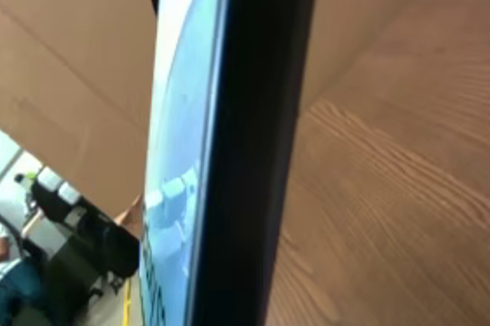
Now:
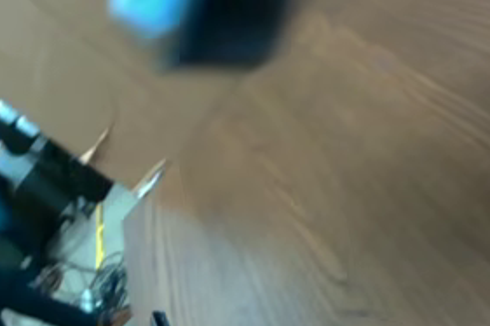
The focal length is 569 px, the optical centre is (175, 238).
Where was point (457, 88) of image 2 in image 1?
[438, 162]
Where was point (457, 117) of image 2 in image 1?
[436, 185]
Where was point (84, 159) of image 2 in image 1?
[117, 221]
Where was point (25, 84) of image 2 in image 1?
[71, 153]
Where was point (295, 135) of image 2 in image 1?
[304, 202]
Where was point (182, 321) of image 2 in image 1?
out of view
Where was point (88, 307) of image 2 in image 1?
out of view
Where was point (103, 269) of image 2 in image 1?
out of view
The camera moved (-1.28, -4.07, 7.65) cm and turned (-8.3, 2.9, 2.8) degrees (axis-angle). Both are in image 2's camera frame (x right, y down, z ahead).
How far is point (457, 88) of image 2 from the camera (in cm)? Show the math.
Match in image 1: (438, 162)
Lens distortion: small
Corrected for the turn = (438, 162) rotated by (8.3, -2.9, -2.8) degrees = (405, 66)
Shift in x = 405 - 457 = -52 px
Pixels from centre = 405 - 175 = 230 px
Depth = (focal length × move right - pixels from centre × move ahead) / shift = (569 × (-1.28) - 230 × 7.65) / (-52) = (-728.32 - 1759.5) / (-52) = -2487.82 / (-52) = 47.8 cm
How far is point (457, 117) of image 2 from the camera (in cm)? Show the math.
Match in image 1: (436, 185)
Lens distortion: small
Corrected for the turn = (436, 185) rotated by (8.3, -2.9, -2.8) degrees = (403, 90)
Shift in x = 403 - 457 = -54 px
Pixels from centre = 403 - 175 = 228 px
Depth = (focal length × move right - pixels from centre × move ahead) / shift = (569 × (-1.28) - 228 × 7.65) / (-54) = (-728.32 - 1744.2) / (-54) = -2472.52 / (-54) = 45.8 cm
